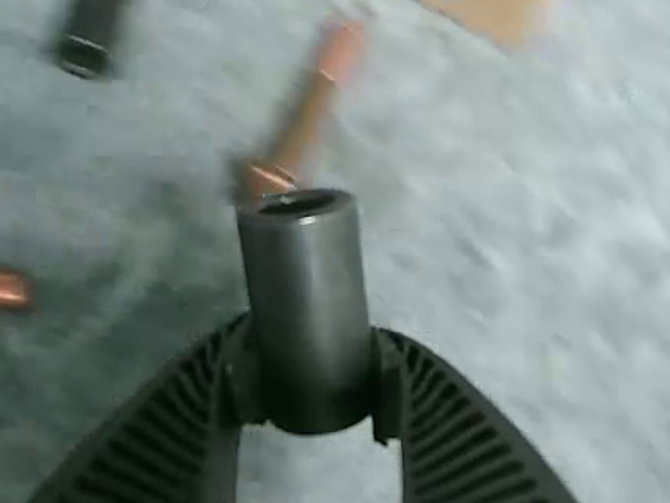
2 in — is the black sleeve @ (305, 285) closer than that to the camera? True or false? false
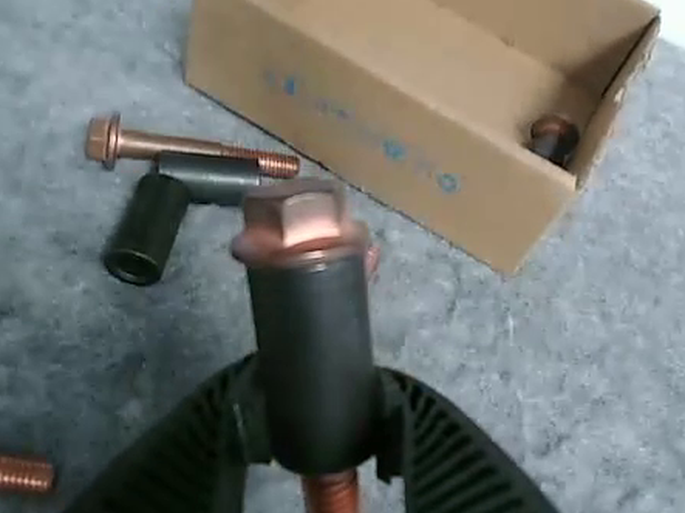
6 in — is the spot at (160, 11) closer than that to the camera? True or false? false
